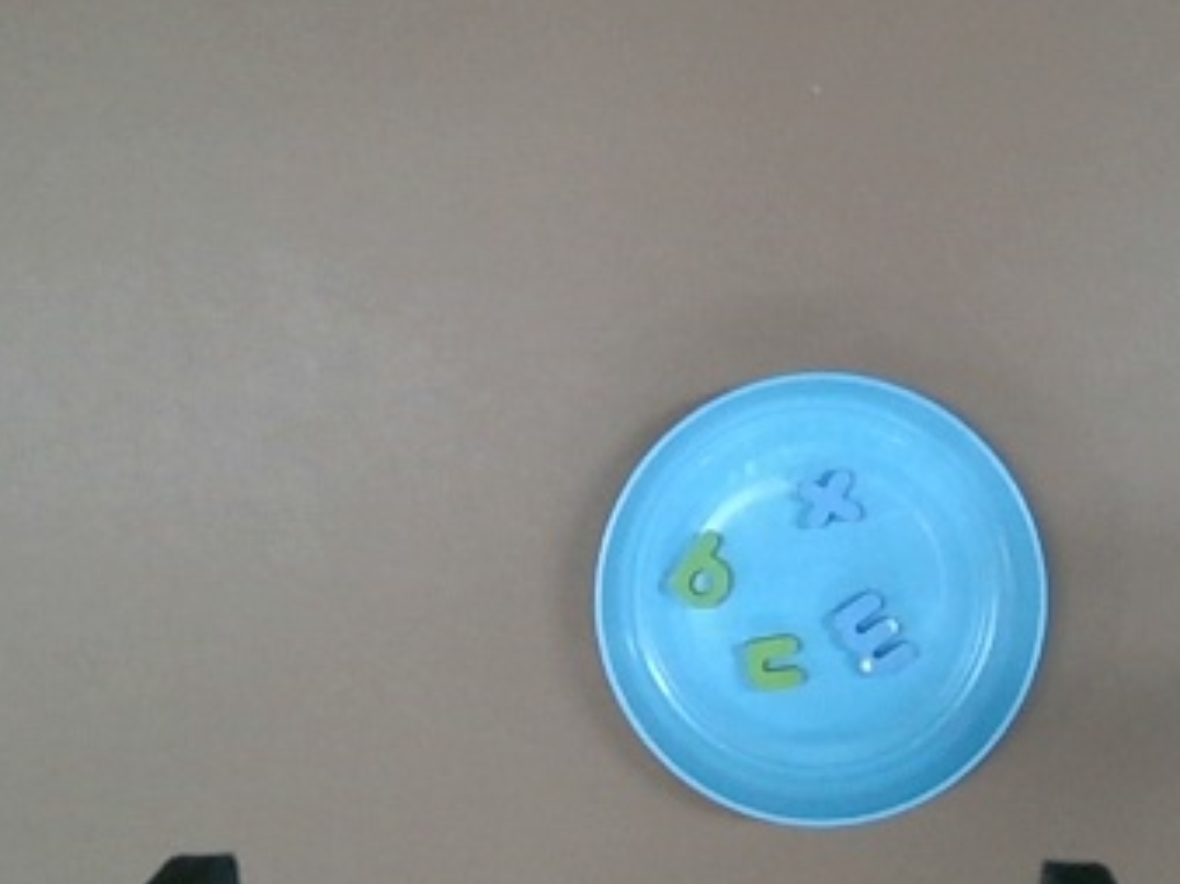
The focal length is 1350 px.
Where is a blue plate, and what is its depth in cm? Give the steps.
Pixel: (955, 492)
Endpoints: (821, 374), (821, 826)
Size in pixels = 826 - 374 = 452 px
Real size ~ 20.0 cm
Distance = focal length * real size / size in pixels = 1350 * 20.0 / 452 = 59.7 cm
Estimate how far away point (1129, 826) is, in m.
0.624
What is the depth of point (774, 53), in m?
0.628
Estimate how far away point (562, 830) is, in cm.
61.5
